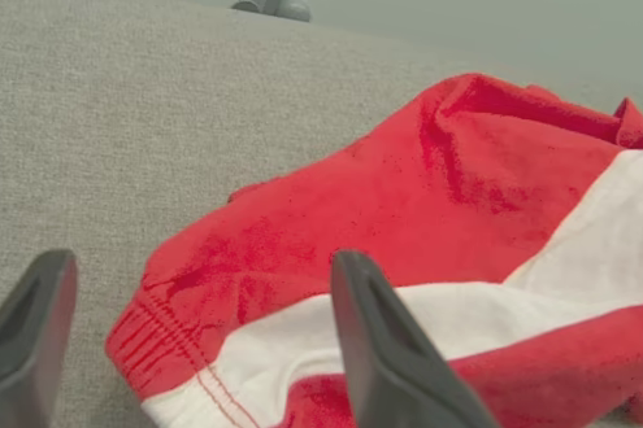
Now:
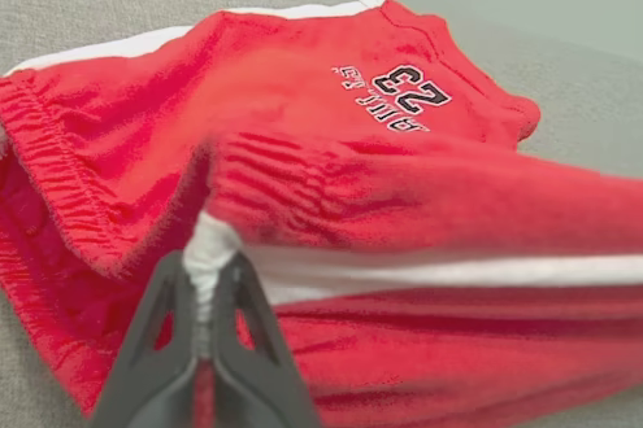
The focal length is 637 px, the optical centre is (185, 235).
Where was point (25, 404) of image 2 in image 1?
out of view
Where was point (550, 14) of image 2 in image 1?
out of view
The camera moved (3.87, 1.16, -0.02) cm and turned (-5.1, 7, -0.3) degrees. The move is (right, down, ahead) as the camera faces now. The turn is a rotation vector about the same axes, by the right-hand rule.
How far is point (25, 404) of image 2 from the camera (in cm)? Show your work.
In image 1: out of view, so can't triangulate
Depth by eye ≈ 19.3 cm
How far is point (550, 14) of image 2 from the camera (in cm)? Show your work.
In image 1: out of view, so can't triangulate
Depth by eye ≈ 87.0 cm
